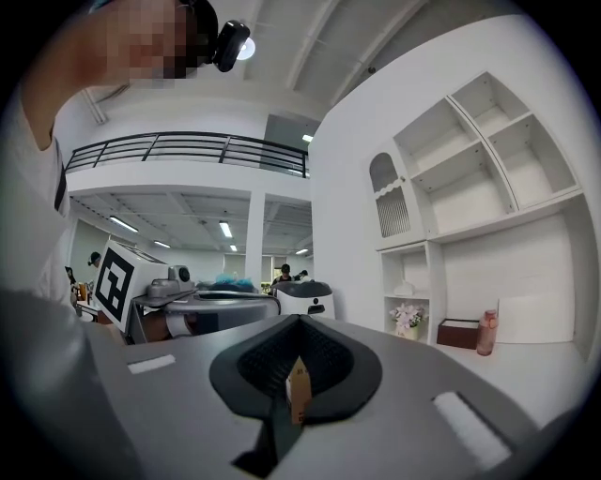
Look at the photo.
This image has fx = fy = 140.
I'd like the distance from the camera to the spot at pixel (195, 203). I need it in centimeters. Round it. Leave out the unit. 257
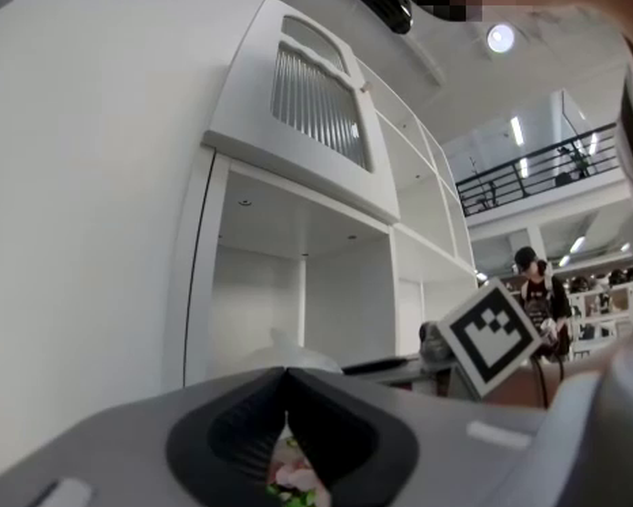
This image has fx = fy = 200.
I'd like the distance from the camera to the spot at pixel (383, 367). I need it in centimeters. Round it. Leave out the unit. 19
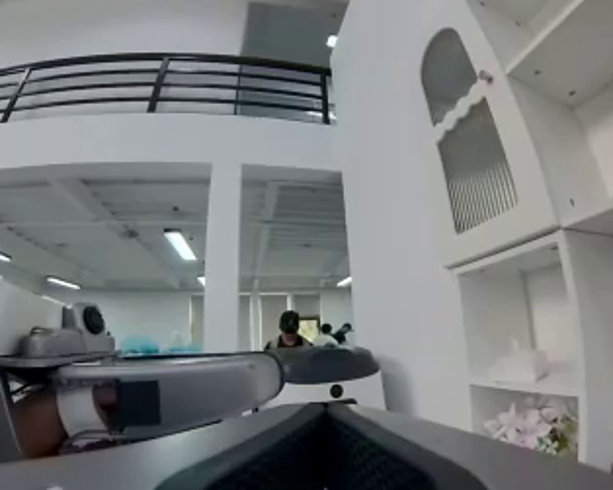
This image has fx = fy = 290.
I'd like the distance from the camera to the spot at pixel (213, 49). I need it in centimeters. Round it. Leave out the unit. 289
